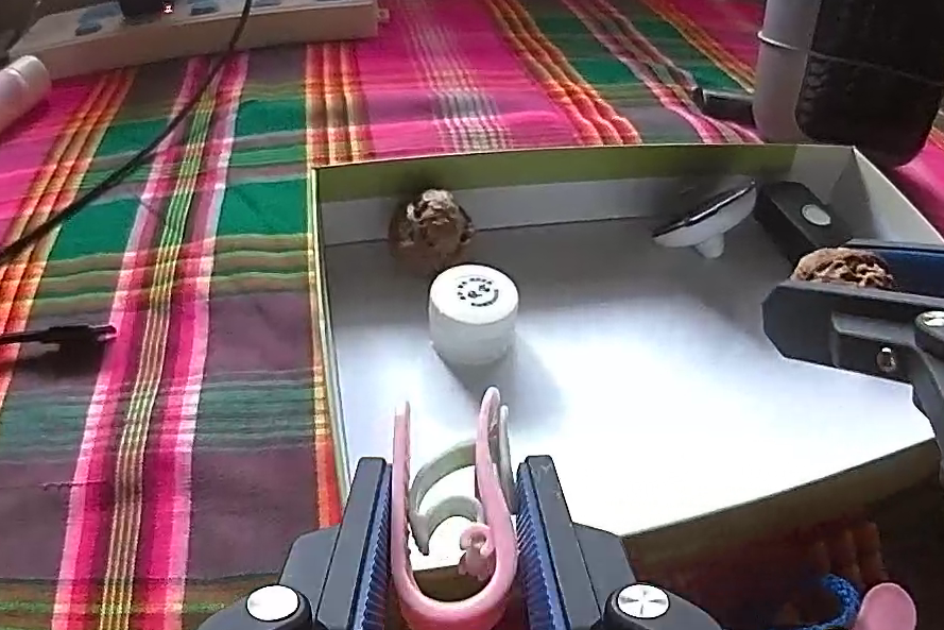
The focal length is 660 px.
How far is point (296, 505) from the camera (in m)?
0.166
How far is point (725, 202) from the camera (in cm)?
21.6
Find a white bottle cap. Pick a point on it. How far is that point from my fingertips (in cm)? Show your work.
Where the fingertips would meet: pixel (452, 480), depth ≈ 13.1 cm
White bottle cap: pixel (474, 300), depth ≈ 19.5 cm
Forward = object depth − fingertip depth = 19.5 − 13.1 = 6.4 cm
Right of the fingertips ≈ 0.6 cm
Down from the fingertips ≈ -3.8 cm
Straight-line distance = √(forward² + right² + down²) = √(6.4² + 0.6² + (-3.8)²) = 7.5 cm
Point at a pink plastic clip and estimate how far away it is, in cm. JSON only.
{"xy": [485, 544], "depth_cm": 11.1}
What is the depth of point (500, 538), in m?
0.109
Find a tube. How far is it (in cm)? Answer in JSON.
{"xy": [14, 88], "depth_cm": 30.0}
